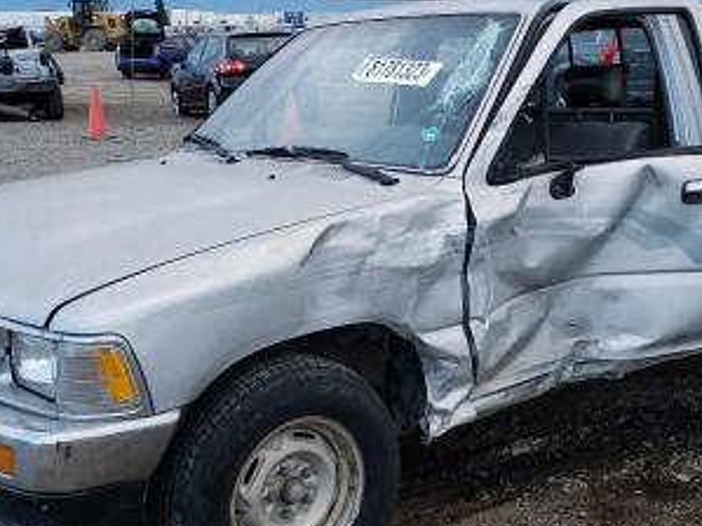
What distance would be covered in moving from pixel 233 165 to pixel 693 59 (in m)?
1.80

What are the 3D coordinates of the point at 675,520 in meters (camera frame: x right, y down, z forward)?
(1.15, 0.91, 3.94)

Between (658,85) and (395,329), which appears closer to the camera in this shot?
(395,329)

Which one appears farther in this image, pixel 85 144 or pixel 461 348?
pixel 85 144

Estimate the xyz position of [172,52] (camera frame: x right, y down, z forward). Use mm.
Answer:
(-5127, -6072, 33114)

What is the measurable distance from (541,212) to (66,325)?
5.27 feet

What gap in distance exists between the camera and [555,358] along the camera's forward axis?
3.90 m

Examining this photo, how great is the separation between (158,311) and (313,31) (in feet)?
7.37

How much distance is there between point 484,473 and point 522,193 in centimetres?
128

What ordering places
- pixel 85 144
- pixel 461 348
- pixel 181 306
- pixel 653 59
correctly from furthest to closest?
pixel 85 144 > pixel 653 59 > pixel 461 348 > pixel 181 306

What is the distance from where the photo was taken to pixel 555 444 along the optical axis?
183 inches

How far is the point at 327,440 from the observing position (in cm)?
336

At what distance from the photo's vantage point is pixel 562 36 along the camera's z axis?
3.87 m

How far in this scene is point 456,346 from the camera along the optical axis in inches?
140

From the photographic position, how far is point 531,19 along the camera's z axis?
3.87 metres

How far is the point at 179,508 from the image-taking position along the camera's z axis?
10.0 feet

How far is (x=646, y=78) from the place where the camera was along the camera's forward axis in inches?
170

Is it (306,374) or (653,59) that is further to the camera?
(653,59)

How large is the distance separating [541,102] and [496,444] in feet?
5.09

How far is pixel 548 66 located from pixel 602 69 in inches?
25.4

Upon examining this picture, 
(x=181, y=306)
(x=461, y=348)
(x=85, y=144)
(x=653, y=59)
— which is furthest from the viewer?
(x=85, y=144)

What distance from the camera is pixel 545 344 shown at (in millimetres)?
3855

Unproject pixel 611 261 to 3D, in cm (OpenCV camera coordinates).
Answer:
(92, 0, 395)
